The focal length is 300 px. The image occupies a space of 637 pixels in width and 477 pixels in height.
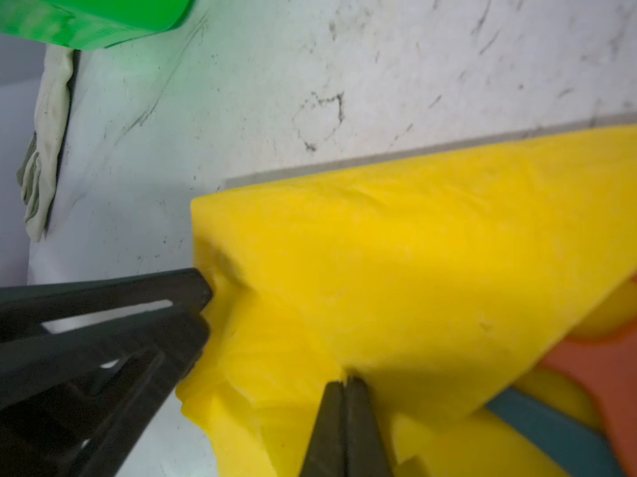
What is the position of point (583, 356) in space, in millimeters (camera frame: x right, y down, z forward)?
(54, 23, 59)

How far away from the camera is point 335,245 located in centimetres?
9.5

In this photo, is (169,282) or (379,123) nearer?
(379,123)

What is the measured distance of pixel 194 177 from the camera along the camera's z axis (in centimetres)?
16.8

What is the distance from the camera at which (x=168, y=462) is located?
18.5cm

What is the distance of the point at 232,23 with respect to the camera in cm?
14.7

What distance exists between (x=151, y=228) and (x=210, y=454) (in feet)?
0.416

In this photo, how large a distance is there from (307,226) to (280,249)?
14 millimetres

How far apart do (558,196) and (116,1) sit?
7.98 inches

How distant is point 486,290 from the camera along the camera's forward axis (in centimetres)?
6.9

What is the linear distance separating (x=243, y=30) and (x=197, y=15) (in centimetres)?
4.9

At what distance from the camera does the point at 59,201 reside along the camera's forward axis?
373 mm

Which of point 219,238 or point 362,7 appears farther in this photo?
point 219,238

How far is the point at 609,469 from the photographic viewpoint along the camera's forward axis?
58 mm

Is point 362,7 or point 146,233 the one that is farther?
point 146,233

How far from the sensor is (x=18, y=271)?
0.525m

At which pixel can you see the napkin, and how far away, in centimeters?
[406,265], 8.2 centimeters

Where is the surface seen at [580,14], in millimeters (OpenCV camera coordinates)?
(58, -46, 60)
